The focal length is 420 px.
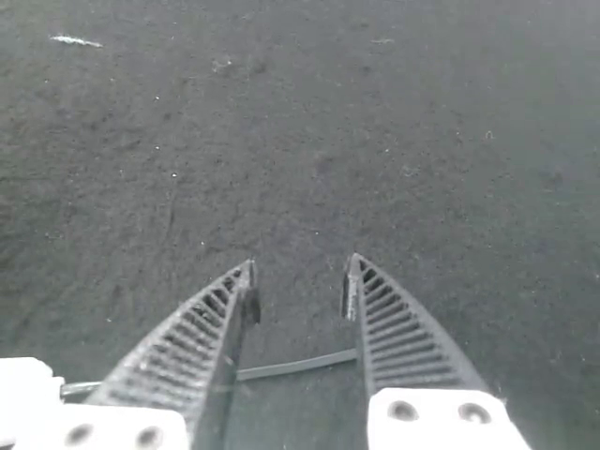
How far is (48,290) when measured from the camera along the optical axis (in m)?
0.197

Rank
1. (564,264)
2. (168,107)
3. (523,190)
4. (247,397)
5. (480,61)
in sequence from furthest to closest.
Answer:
1. (480,61)
2. (168,107)
3. (523,190)
4. (564,264)
5. (247,397)

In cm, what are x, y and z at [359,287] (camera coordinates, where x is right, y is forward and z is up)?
(1.8, 11.8, -1.9)

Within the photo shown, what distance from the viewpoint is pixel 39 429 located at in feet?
0.242

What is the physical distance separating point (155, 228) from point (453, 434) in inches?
6.94

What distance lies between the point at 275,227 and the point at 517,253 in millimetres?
124

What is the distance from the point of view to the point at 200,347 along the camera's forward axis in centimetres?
9.7

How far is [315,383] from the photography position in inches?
7.07

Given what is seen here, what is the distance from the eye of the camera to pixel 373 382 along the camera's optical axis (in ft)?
0.292

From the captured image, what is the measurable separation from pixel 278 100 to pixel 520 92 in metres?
0.157

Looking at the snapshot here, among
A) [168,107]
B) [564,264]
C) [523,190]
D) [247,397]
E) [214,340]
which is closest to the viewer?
[214,340]

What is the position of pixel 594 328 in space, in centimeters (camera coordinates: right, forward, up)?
(13.9, 19.7, -5.1)

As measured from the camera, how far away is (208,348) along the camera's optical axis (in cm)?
9.7

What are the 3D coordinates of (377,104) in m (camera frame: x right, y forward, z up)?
(0.052, 0.268, 0.072)

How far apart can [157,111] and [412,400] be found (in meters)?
0.229

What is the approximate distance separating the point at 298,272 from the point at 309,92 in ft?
0.412

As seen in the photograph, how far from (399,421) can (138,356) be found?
55 mm

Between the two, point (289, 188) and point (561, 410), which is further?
point (289, 188)

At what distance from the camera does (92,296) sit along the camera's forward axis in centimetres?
19.6

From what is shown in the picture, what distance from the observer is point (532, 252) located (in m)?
0.217

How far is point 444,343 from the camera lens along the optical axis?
95 mm

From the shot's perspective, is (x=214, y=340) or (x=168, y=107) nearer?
(x=214, y=340)
